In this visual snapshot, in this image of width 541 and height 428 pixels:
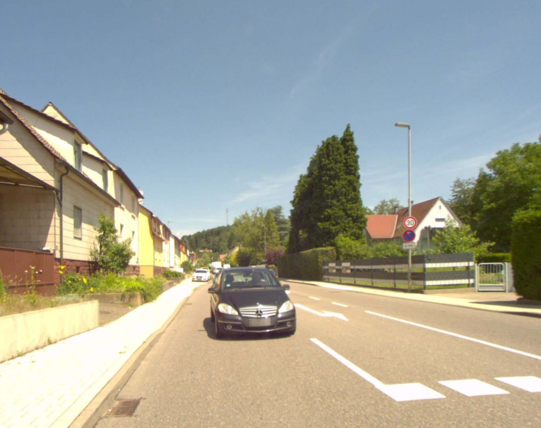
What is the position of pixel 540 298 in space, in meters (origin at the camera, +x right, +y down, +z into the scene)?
(7.86, 2.62, 11.62)

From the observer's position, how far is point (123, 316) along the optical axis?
1087 centimetres

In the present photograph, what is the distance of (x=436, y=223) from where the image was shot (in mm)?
46320

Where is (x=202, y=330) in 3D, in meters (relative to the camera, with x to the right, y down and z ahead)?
(-1.86, 3.14, 9.11)

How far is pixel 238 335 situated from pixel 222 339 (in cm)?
49

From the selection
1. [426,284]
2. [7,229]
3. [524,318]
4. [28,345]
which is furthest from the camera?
[426,284]

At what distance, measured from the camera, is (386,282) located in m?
20.5

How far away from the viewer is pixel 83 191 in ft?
49.9

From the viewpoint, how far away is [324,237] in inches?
1364

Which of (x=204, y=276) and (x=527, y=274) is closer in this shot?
(x=527, y=274)

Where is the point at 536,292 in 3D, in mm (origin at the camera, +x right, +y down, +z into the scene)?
(7826, 2484, 11779)

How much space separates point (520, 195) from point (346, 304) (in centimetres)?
4203

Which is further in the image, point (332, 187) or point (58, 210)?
point (332, 187)

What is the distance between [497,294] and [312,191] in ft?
74.5

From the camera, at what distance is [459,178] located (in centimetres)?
8530

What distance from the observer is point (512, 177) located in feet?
158

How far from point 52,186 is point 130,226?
13.5 m

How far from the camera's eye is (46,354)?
5.59 meters

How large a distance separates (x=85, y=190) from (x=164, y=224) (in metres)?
29.8

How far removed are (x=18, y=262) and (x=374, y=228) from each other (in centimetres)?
4636

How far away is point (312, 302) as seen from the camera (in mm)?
15649

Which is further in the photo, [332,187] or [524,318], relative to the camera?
[332,187]

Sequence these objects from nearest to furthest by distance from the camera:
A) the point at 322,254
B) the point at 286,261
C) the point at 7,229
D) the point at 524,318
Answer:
1. the point at 524,318
2. the point at 7,229
3. the point at 322,254
4. the point at 286,261
